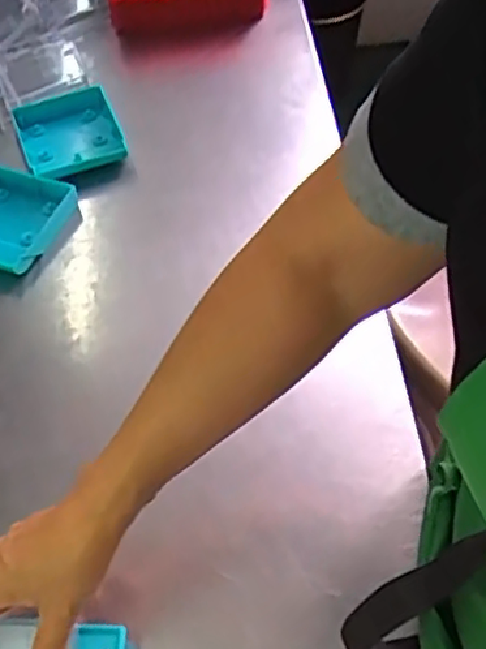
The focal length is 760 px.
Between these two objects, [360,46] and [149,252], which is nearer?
[149,252]

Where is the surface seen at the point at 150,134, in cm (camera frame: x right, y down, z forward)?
(-10.0, -20.1, 83.1)

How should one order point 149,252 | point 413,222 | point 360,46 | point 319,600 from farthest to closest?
point 360,46
point 149,252
point 319,600
point 413,222

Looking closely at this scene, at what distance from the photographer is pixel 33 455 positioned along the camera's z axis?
2.023ft

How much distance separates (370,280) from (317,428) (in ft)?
0.705

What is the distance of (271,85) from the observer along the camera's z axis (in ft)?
2.974

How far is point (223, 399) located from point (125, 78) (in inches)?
21.97

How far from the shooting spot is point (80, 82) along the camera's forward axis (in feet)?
2.809

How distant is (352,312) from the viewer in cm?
43.8

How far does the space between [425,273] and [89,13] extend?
0.702 meters

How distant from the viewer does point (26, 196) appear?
0.774 meters

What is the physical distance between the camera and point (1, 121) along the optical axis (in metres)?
0.843

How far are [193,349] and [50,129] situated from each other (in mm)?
483

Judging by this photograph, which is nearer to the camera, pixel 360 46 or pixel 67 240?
pixel 67 240

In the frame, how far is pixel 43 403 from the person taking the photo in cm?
64.6

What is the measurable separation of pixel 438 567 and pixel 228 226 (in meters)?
0.443

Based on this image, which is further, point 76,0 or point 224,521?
point 76,0

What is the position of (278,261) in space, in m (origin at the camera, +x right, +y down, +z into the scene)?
(0.019, -0.034, 0.422)

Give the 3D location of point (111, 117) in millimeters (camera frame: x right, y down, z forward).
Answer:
(-142, -220, 834)

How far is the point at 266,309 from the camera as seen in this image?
42.7 centimetres

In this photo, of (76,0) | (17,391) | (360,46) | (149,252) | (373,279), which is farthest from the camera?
(360,46)

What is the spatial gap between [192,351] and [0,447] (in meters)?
0.256

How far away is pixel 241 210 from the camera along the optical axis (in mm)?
795
